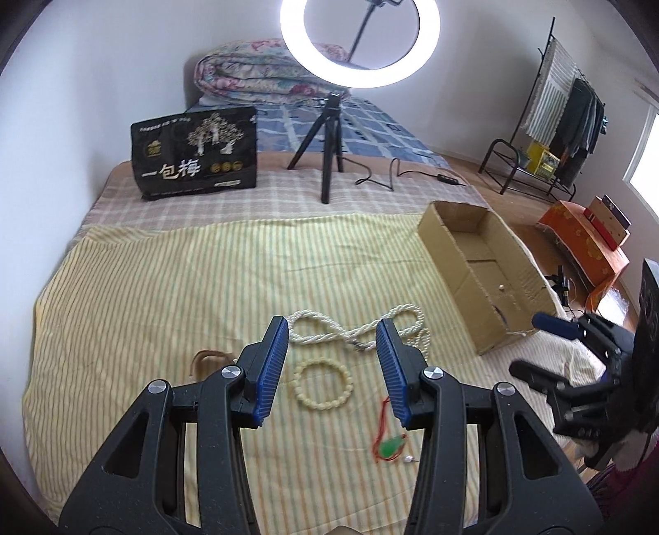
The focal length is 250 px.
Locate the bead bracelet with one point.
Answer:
(323, 385)

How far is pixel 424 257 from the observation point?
1.272ft

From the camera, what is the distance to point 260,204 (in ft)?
1.345

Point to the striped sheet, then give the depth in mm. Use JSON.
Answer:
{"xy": [165, 288], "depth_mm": 264}

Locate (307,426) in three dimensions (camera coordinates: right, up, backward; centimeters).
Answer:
(-2.1, -15.8, -20.2)

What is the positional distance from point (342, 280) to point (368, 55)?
5.211 feet

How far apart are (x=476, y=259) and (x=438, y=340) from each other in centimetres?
20.0

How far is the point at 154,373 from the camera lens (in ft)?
0.638

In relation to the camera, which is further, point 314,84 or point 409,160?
point 314,84

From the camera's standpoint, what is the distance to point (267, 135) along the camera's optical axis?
2.163 ft

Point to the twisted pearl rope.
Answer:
(358, 331)

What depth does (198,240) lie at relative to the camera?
32.6 cm

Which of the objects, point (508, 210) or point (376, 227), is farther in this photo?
point (508, 210)

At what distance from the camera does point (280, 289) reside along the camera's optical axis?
0.303 metres

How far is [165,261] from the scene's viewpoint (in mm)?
291

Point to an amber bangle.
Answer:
[208,360]

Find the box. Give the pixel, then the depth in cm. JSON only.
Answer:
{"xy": [449, 264], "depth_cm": 34.2}

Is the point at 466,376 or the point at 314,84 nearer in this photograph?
the point at 466,376

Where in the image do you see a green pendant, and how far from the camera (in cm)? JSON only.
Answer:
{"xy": [391, 447], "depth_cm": 19.4}

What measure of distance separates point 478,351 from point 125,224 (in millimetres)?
570

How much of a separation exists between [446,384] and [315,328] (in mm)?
217

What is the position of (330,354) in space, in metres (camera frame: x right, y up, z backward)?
(0.000, -0.101, -0.258)

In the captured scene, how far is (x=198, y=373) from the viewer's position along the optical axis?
208mm
